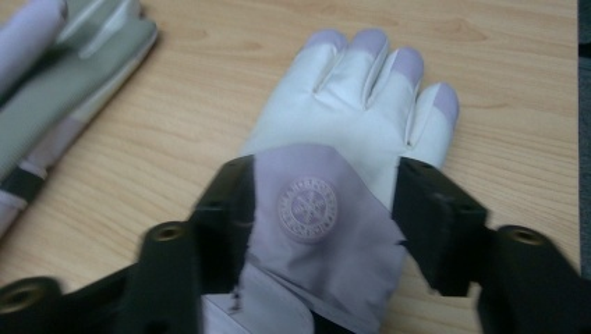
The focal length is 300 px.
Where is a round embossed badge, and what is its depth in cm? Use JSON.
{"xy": [307, 208], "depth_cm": 12.6}
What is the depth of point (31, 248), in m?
0.180
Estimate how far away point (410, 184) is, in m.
0.083
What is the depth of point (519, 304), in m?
0.050
